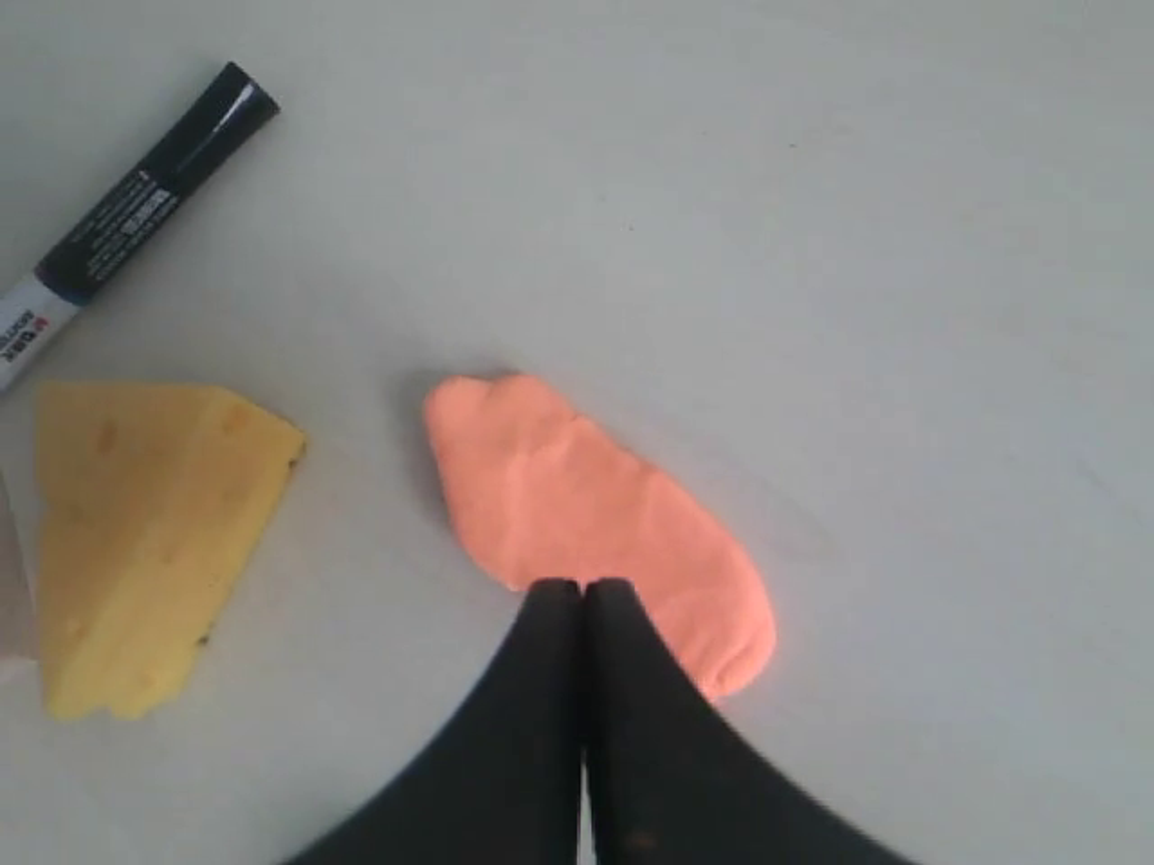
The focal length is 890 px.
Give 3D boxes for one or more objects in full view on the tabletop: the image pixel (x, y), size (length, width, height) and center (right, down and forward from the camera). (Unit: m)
- yellow sponge: [159, 498]; [0.068, 0.049, 0.035]; [-0.096, 0.027, 0.202] m

